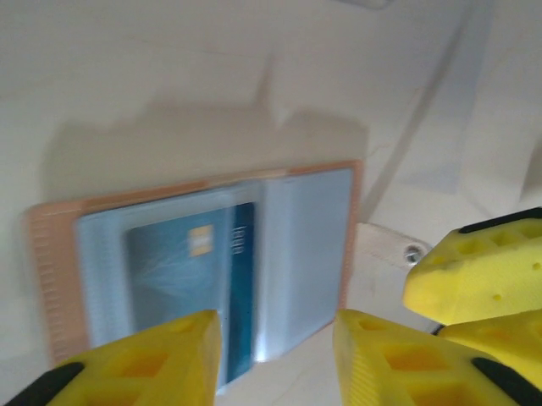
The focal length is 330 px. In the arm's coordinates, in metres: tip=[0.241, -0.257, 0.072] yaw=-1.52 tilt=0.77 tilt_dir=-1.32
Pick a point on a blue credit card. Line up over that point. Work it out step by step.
Blue credit card: at (183, 262)
Spot straight below the gripper: (194, 270)
Error right in the picture: about -0.004 m
Error up in the picture: about 0.005 m
Picture right, in the arm's axes = (cos(yaw), sin(yaw)) = (cos(-1.52), sin(-1.52)) = (0.051, -0.999)
Picture up, in the arm's axes = (-sin(yaw), cos(yaw)) = (0.999, 0.051)
Move = error right * picture right + error up * picture up = -0.004 * (0.051, -0.999) + 0.005 * (0.999, 0.051) = (0.005, 0.004) m
Target = tip + move = (0.241, -0.257) + (0.005, 0.004) = (0.246, -0.253) m
Distance to move = sqrt(0.005^2 + 0.004^2) = 0.006 m
Already lined up (within 0.02 m)? 0.006 < 0.02, so yes
